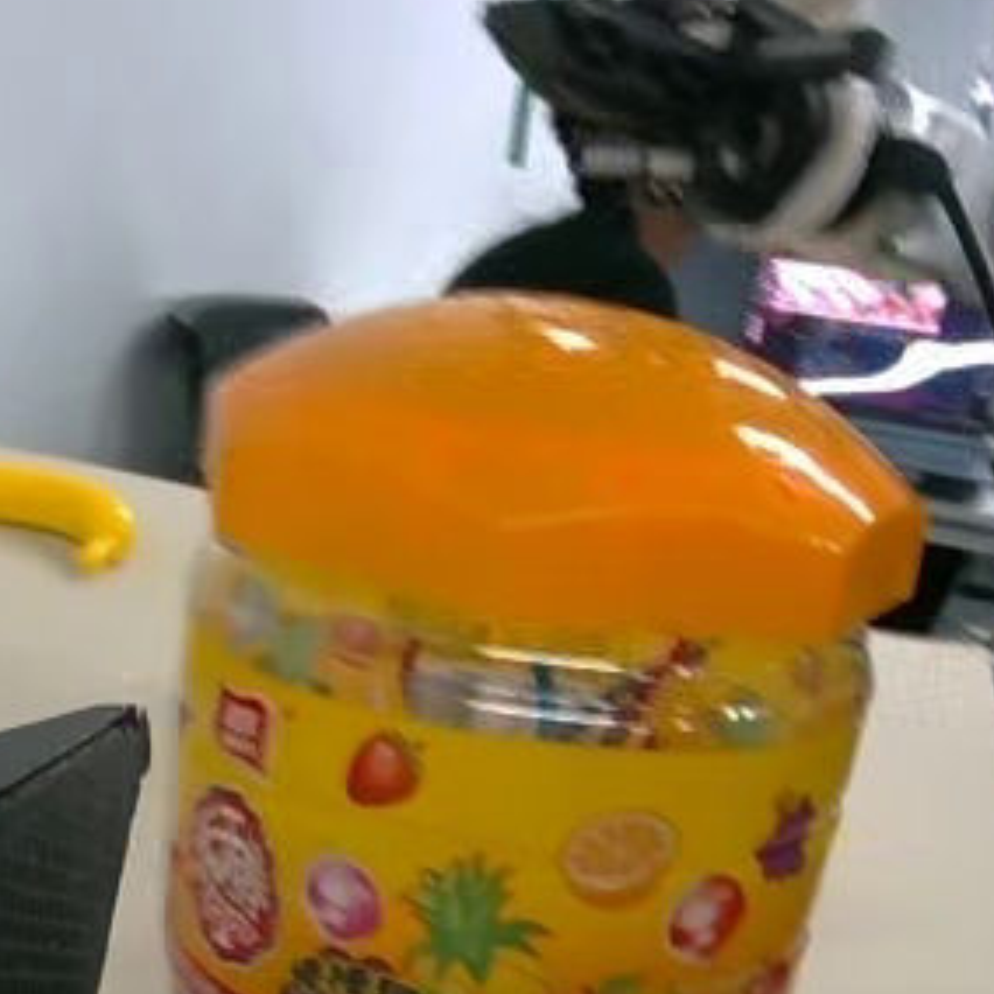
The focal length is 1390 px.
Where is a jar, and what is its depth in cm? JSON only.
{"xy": [540, 582], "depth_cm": 20.7}
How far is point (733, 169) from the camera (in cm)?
41.0
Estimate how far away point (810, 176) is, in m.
0.410
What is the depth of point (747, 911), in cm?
23.3
